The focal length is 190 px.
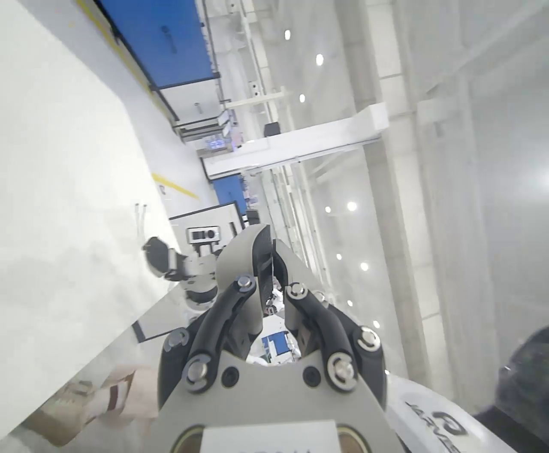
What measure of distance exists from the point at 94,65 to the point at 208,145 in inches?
71.16

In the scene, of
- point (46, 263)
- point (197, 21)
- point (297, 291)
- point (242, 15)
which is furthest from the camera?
point (242, 15)

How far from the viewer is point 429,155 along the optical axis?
2963mm

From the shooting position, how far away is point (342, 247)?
14.318ft

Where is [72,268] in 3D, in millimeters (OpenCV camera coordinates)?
(-284, 52, 274)

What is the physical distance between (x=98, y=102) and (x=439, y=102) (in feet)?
12.967

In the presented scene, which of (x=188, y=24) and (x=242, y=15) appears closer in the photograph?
(x=188, y=24)

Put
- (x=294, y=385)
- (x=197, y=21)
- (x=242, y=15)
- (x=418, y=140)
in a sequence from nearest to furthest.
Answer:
(x=294, y=385) → (x=197, y=21) → (x=418, y=140) → (x=242, y=15)

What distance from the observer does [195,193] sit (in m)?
2.535

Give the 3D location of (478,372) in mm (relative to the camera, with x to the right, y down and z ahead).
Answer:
(3260, 2181, 2969)

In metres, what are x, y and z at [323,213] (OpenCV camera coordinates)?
(1.273, -0.450, 4.543)

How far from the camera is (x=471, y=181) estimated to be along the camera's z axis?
260.7 centimetres

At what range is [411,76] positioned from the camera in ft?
9.421

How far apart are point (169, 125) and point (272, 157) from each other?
1540 millimetres

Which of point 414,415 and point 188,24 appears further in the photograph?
point 188,24

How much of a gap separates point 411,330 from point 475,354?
2.742ft

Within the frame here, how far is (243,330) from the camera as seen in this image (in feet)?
0.273

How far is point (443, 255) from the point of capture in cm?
310.5

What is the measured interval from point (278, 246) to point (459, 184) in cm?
382.5

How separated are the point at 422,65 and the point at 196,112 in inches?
128.30

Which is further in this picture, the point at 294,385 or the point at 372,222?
the point at 372,222

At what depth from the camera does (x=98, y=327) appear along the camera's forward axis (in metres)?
0.286

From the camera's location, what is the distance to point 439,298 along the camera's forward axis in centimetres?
330.9
